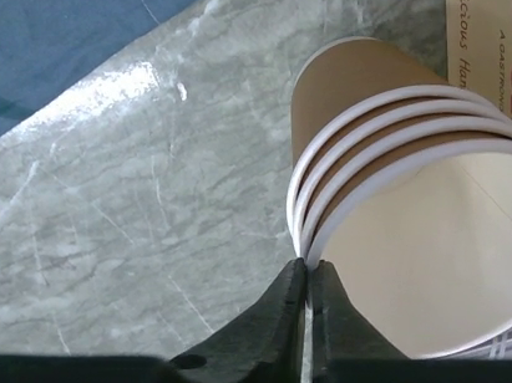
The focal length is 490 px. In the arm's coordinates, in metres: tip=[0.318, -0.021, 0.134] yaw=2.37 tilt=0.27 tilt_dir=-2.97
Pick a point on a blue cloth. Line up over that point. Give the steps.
Blue cloth: at (25, 0)
Going straight down, the gripper lands at: (278, 101)
Error right in the picture ≈ -0.100 m
Error up in the picture ≈ 0.055 m
Picture right, in the arm's axes = (cos(yaw), sin(yaw)) = (cos(2.37), sin(2.37)) = (-0.717, 0.697)
Picture up, in the arm's axes = (-sin(yaw), cos(yaw)) = (-0.697, -0.717)
Move = error right × picture right + error up × picture up = -0.100 × (-0.717, 0.697) + 0.055 × (-0.697, -0.717) = (0.033, -0.109) m
Goal = tip + move = (0.318, -0.021) + (0.033, -0.109) = (0.351, -0.130) m
Distance to move = √(0.033² + (-0.109)²) = 0.114 m
Lined up before the move (within 0.02 m)? 0.114 ≥ 0.02, so no
